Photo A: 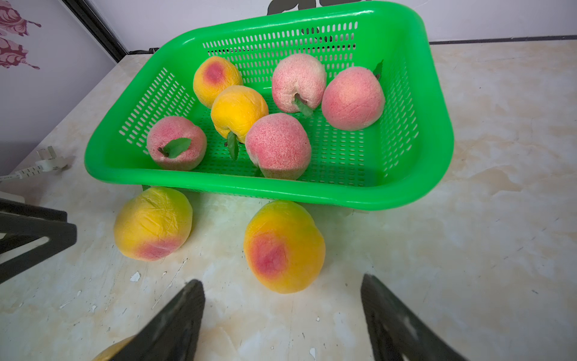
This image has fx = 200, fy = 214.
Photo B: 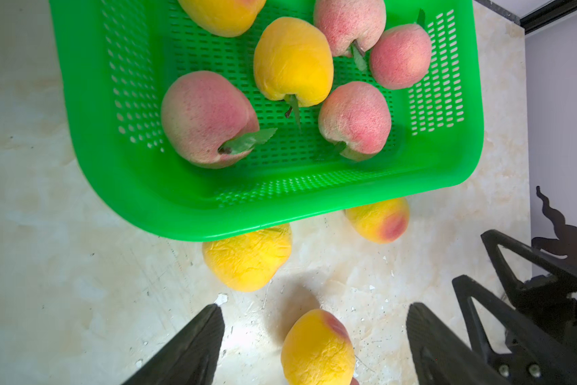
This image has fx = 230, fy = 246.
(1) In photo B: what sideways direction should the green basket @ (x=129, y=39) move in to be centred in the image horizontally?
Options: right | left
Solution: right
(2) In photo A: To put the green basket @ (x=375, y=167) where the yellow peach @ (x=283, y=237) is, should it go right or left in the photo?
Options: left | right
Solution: left
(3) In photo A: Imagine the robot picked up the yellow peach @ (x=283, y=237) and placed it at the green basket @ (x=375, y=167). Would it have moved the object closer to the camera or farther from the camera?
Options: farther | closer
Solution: farther
